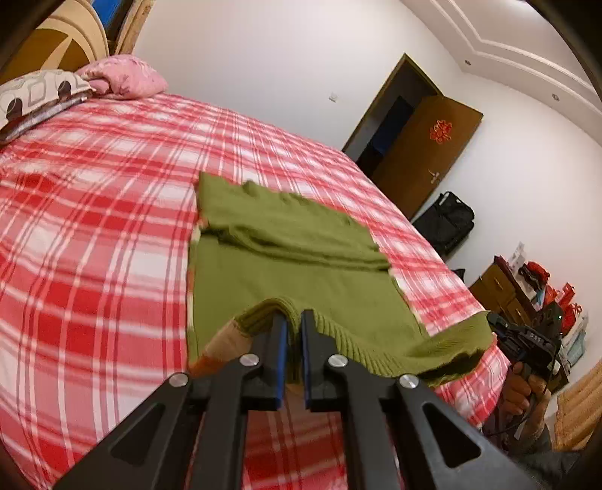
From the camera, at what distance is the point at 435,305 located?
1.617 ft

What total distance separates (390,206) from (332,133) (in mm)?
1635

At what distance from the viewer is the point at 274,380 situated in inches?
2.69

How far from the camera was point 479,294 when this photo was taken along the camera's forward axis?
1.231 m

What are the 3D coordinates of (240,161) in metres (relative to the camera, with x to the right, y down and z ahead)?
(-0.143, -0.252, 0.565)

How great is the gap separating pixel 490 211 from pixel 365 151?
2847 mm

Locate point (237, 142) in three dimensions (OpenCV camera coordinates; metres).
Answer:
(-0.187, -0.376, 0.680)

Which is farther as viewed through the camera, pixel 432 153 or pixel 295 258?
pixel 432 153

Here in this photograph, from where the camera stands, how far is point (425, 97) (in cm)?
217.6

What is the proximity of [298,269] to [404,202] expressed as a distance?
8.593 ft

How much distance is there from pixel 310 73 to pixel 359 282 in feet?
7.260

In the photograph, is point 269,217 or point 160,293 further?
point 269,217

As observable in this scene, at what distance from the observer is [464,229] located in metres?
1.774

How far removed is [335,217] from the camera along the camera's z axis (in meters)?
0.547

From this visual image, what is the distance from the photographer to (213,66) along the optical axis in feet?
4.540

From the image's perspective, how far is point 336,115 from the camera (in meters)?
2.102

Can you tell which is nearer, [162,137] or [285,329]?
[285,329]

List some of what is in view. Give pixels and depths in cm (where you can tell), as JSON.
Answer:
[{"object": "brown door", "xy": [425, 150], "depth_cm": 224.0}, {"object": "green knitted sweater", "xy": [285, 264], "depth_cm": 34.2}, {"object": "black bag", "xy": [444, 222], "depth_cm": 197.7}, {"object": "wooden cabinet", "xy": [500, 290]}, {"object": "red plaid bed", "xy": [94, 234]}]
